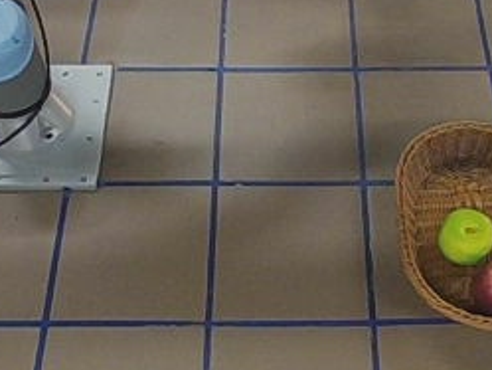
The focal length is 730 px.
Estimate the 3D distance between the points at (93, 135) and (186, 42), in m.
0.258
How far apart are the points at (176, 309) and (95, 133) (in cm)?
34.9
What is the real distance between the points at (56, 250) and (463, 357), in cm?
62.9
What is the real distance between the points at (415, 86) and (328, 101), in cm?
15.6
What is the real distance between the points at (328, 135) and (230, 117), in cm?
17.2
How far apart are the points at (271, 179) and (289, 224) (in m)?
0.089
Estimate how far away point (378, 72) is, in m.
1.296
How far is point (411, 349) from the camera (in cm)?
104.1
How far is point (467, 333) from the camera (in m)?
1.051
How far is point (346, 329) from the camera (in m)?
1.055
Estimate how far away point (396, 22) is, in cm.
135.1
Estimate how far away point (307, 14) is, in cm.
136.2
